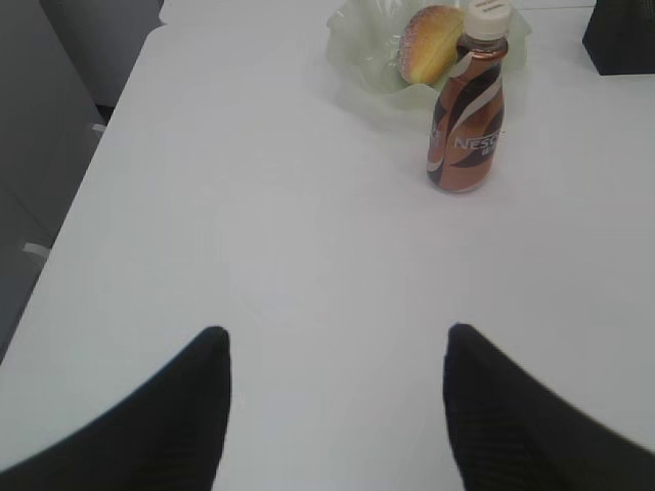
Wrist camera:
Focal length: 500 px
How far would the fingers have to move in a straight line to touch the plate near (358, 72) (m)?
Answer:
Close to 0.450 meters.
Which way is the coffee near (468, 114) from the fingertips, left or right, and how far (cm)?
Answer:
I'd say 10.6 centimeters to the right.
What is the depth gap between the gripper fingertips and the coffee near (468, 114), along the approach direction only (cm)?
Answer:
Approx. 30.6 centimeters.
